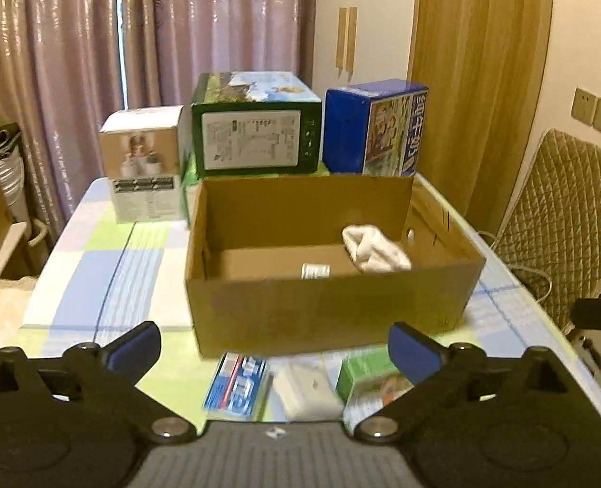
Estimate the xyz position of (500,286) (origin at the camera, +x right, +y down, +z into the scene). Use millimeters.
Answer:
(343, 73, 538)

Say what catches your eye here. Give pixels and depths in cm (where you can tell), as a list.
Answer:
- worktop [102, 269]: 50.3 cm
- toothbrush pack [236, 382]: 34.6 cm
- small jar [315, 271]
- open cardboard box [324, 307]: 36.8 cm
- white packet [306, 388]: 32.8 cm
- white cloth [375, 250]: 52.7 cm

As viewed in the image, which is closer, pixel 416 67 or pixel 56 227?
pixel 416 67

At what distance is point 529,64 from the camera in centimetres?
79.4

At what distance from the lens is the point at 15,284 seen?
2.558ft

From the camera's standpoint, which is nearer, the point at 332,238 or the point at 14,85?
the point at 332,238

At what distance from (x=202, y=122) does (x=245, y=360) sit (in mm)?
349

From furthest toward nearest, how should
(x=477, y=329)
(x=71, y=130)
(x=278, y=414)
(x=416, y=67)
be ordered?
(x=71, y=130), (x=416, y=67), (x=477, y=329), (x=278, y=414)

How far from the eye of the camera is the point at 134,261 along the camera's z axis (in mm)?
530

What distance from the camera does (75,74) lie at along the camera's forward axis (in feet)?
3.929

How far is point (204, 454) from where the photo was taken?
5.2 centimetres

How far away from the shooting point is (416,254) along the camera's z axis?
55.8cm

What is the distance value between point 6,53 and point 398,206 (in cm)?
166.8

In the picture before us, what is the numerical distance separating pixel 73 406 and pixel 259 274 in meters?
0.472

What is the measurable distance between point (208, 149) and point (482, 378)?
523mm

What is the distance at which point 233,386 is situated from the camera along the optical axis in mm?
341

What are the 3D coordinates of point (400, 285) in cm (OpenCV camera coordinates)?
(10.7, 4.4, 36.8)

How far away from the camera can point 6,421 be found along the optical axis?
0.045 m
